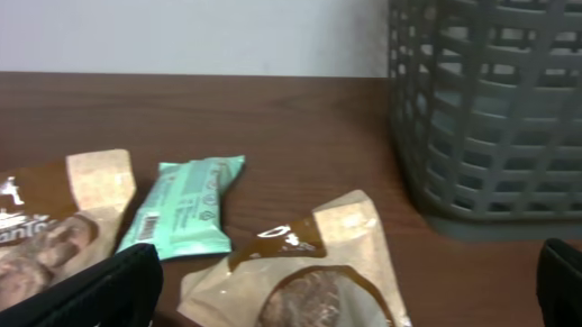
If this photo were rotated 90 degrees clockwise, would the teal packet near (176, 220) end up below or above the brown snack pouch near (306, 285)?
Above.
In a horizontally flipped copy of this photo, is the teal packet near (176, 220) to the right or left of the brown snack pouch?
Right.
